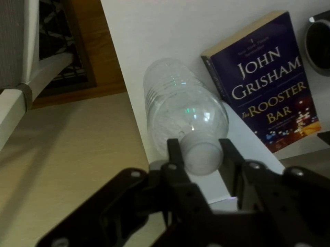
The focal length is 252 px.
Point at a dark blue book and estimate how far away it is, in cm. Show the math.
Location: (267, 82)
Edge pixels: (228, 104), (303, 67)
Size in the image = sqrt((303 - 228)**2 + (104 - 67)**2) = 84 px
True size ~ 10.5 cm
Depth = focal length * true size / size in the image = 252 * 10.5 / 84 = 31.5 cm
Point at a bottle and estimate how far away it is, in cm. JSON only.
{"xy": [183, 103], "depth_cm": 18.9}
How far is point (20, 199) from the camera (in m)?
0.55
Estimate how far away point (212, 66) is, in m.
0.32
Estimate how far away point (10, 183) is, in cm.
60.2
